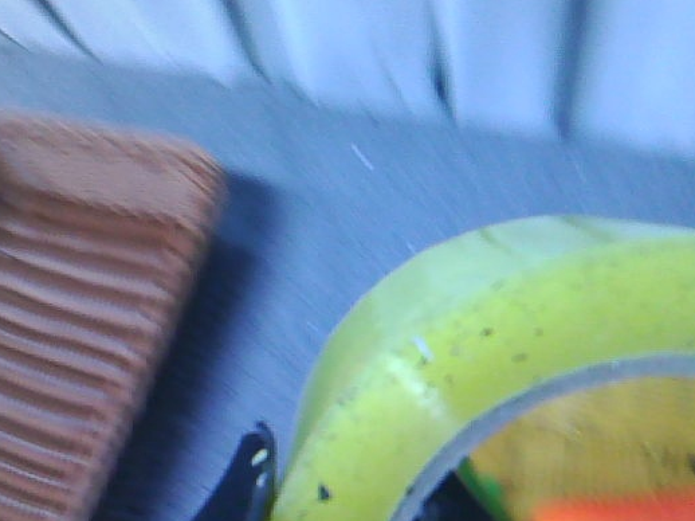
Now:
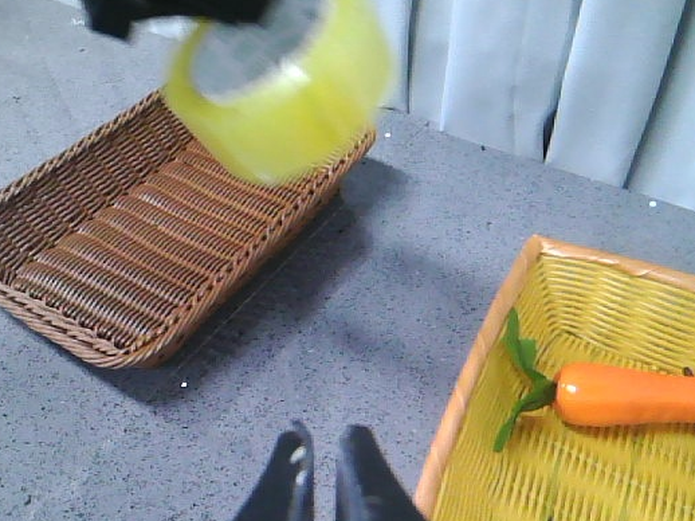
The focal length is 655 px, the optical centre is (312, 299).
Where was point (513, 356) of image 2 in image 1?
hidden
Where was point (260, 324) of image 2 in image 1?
[153, 481]
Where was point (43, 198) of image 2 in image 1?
out of view
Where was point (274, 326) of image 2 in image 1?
[170, 481]
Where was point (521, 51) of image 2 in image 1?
[384, 10]
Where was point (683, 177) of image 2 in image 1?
[634, 114]
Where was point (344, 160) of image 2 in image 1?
[193, 234]
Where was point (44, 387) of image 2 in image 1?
out of view
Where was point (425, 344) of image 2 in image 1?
hidden
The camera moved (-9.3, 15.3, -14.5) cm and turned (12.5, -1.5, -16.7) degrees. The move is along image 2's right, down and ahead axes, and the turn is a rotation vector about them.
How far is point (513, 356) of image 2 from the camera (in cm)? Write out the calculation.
Same point in image 1: hidden, so can't triangulate
Depth by eye ≈ 44.5 cm
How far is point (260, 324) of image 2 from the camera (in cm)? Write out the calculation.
Same point in image 1: (153, 481)
Lens distortion: small
Without the rotation = (153, 481) rotated by (-12.5, 1.5, 16.7) degrees = (88, 586)
Shift in y = 586 − 324 = 262 px
Pixels from centre = 586 − 299 = 287 px
Depth = (focal length × move down − pixels from centre × move ahead) ÷ shift = (655 × 15.3 − 287 × (-14.5)) ÷ 262 = (10021.5 − (-4161.5)) ÷ 262 = 14183 ÷ 262 = 54.1 cm
